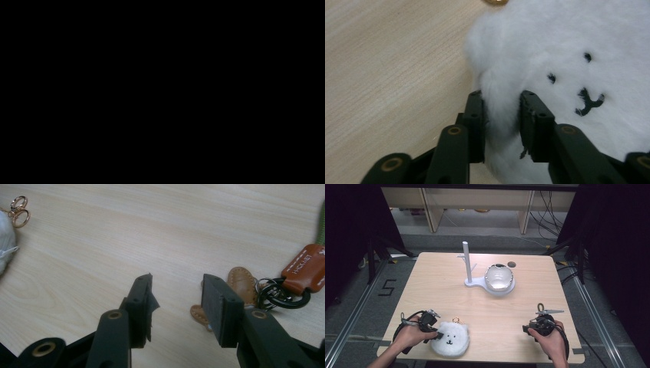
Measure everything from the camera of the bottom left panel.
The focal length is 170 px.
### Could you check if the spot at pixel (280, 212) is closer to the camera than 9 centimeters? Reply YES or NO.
NO

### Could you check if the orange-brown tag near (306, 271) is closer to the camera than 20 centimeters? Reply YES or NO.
YES

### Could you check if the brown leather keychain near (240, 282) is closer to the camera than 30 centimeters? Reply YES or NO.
YES

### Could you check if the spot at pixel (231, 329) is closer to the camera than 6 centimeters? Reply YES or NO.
NO

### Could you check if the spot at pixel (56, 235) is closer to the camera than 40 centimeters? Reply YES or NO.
YES

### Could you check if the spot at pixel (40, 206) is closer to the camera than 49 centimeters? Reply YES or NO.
YES

